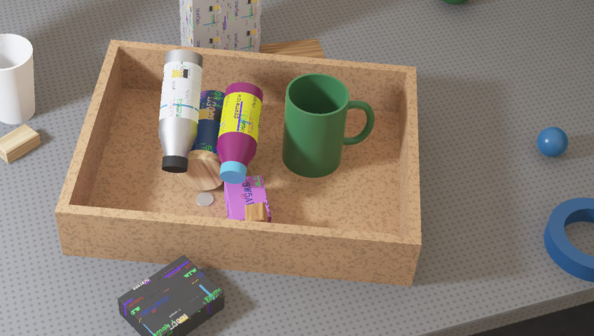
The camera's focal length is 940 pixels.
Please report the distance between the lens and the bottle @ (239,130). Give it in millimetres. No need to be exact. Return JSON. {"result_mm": 1098}
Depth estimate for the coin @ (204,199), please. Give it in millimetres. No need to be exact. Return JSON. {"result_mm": 1142}
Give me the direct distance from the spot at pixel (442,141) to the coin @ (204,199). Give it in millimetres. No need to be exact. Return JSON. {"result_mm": 329}
